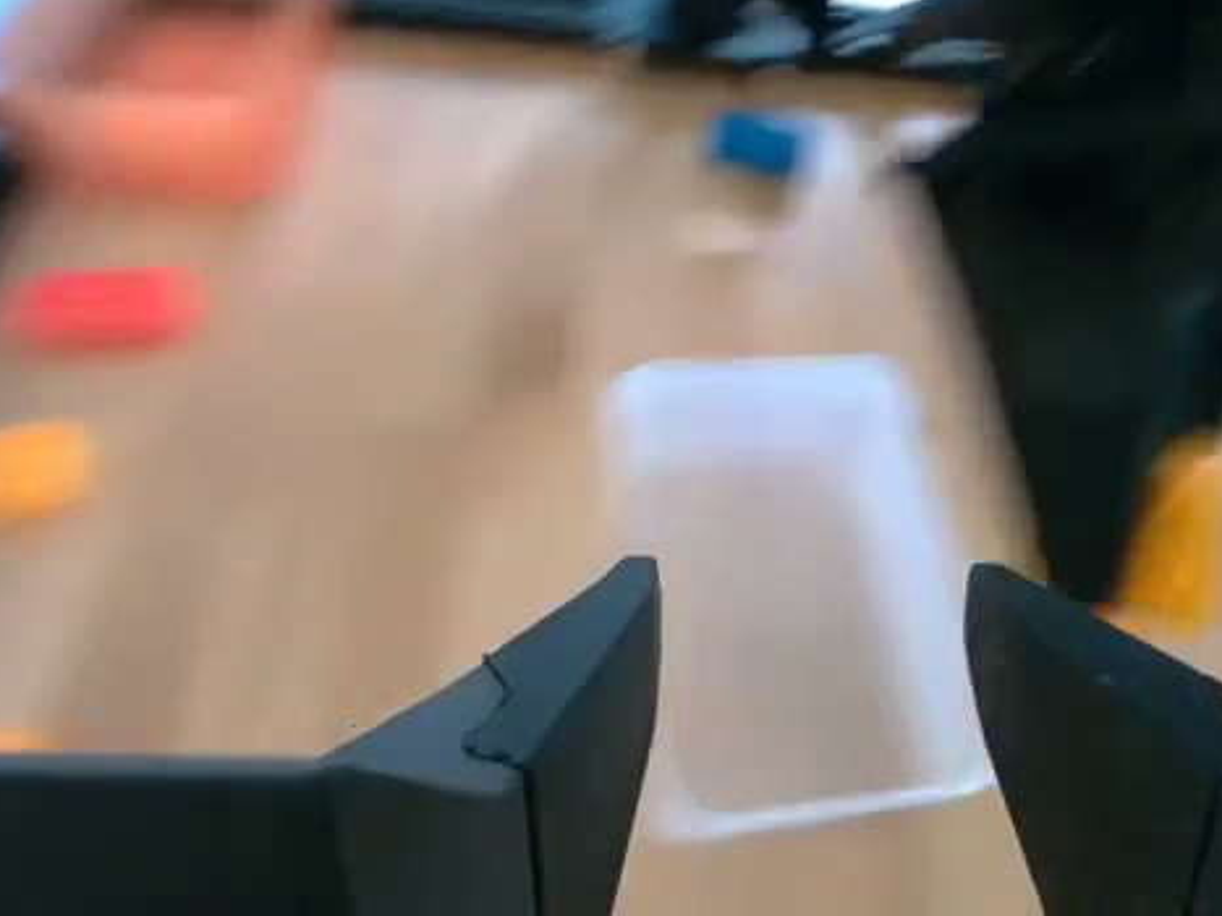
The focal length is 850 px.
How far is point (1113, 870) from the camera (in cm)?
7.1
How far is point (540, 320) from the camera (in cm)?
46.1
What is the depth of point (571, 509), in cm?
39.8
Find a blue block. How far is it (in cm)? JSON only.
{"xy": [752, 140], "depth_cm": 55.9}
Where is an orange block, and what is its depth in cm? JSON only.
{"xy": [27, 467], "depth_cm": 34.8}
